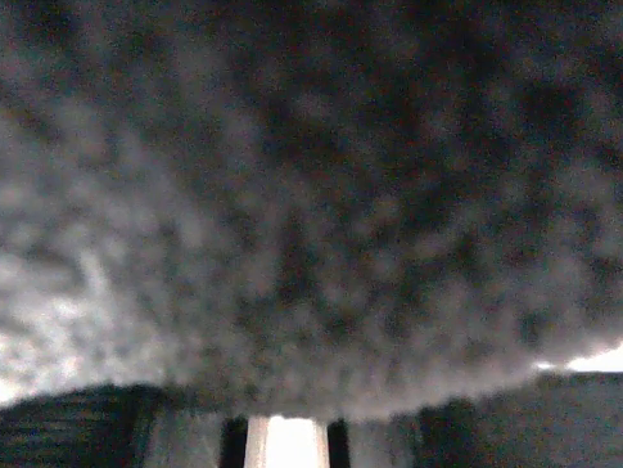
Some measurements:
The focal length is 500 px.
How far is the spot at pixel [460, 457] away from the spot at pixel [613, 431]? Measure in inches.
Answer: 0.4 inches
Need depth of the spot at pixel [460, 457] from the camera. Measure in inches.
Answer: 1.3 inches
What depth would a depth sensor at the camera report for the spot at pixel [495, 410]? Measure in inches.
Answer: 1.3 inches
